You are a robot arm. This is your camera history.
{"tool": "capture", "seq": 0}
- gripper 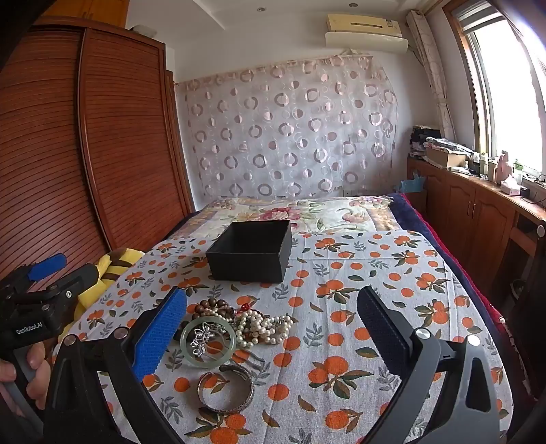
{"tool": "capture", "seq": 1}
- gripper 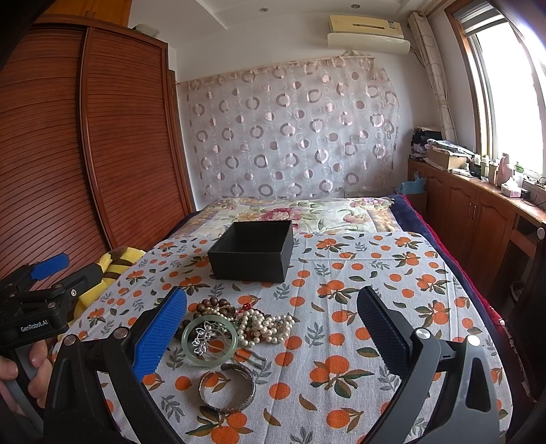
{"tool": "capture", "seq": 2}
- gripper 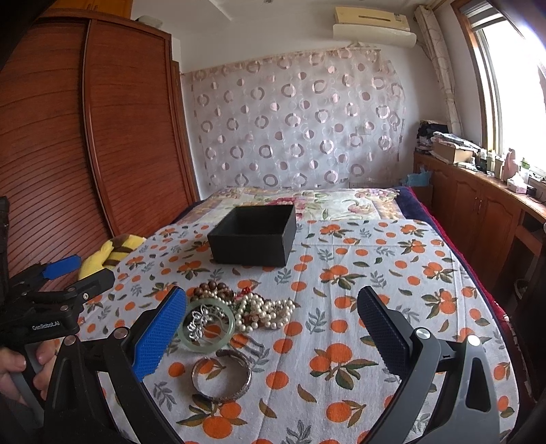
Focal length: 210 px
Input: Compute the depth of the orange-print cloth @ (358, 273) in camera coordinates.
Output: 0.29 m
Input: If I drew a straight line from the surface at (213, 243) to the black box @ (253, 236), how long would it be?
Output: 0.07 m
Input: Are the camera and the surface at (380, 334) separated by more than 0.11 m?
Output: nope
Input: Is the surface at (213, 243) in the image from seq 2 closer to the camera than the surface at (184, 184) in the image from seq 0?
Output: yep
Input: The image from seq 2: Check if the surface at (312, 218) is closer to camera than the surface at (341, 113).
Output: yep
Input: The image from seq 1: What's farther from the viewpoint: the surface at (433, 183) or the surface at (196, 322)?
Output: the surface at (433, 183)
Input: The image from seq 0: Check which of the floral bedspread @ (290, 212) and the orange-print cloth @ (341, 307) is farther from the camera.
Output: the floral bedspread
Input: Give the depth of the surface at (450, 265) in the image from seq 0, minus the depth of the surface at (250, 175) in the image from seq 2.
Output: -1.68 m
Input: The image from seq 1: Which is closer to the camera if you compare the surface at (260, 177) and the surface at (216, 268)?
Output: the surface at (216, 268)
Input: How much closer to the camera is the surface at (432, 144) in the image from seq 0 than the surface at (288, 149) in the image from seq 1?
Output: 0.79 m
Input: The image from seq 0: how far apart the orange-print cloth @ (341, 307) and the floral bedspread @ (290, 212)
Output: 1.10 m
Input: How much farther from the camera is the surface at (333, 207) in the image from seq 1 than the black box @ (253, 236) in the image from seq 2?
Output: 1.02 m
